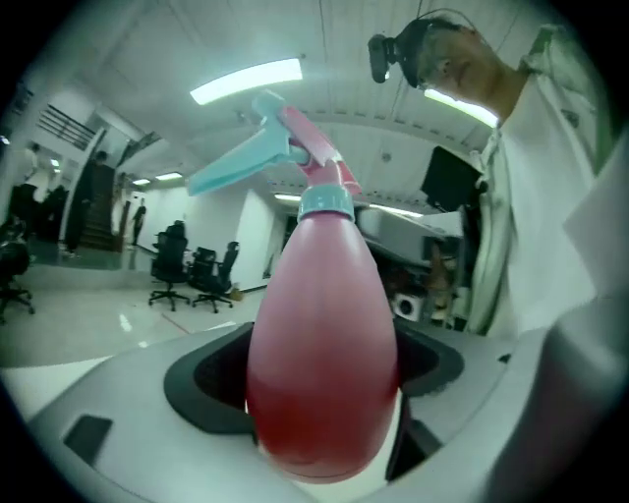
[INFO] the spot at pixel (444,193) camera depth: 0.983 m.
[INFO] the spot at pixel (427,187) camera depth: 1.077 m.
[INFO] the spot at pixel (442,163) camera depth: 0.910 m.
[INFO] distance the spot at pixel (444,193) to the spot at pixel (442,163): 0.252 m.
